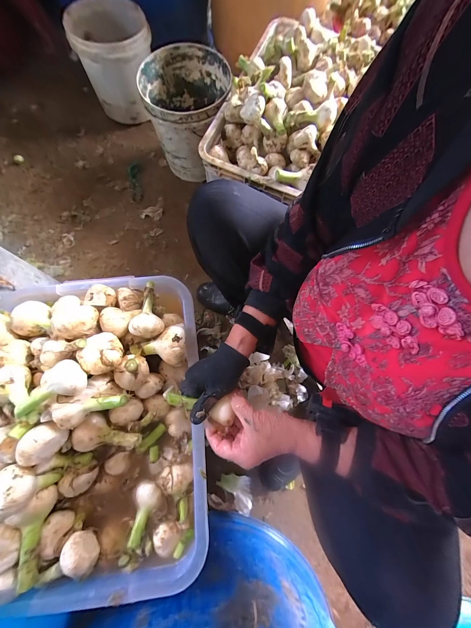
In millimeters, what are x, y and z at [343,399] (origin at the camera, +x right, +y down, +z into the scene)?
(147, 117, 328)

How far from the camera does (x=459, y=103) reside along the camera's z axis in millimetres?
138

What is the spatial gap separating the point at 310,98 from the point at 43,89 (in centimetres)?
109.1

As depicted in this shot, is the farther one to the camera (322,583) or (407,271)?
(322,583)

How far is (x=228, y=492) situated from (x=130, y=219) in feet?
2.979

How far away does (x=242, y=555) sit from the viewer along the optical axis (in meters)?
0.484

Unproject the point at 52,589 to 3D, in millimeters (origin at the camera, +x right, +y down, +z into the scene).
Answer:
(-266, 401, 349)

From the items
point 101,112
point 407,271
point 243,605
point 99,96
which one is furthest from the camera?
point 101,112

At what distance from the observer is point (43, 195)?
87.4 centimetres

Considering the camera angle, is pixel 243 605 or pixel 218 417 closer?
pixel 218 417

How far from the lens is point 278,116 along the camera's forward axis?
539mm

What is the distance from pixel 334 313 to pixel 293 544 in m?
0.691

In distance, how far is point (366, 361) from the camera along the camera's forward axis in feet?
0.794

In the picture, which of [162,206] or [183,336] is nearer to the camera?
[183,336]

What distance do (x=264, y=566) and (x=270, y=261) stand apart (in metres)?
0.581

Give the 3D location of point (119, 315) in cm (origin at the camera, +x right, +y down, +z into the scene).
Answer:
(-19.7, 0.3, 40.7)

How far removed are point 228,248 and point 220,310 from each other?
369 millimetres

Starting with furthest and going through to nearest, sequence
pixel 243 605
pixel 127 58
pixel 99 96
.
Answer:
pixel 99 96, pixel 127 58, pixel 243 605

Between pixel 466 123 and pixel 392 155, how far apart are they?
0.040 metres

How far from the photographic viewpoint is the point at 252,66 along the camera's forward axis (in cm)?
60.0

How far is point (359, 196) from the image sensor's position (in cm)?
20.9

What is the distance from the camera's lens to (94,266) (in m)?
0.823

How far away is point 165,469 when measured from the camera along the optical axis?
1.315 ft
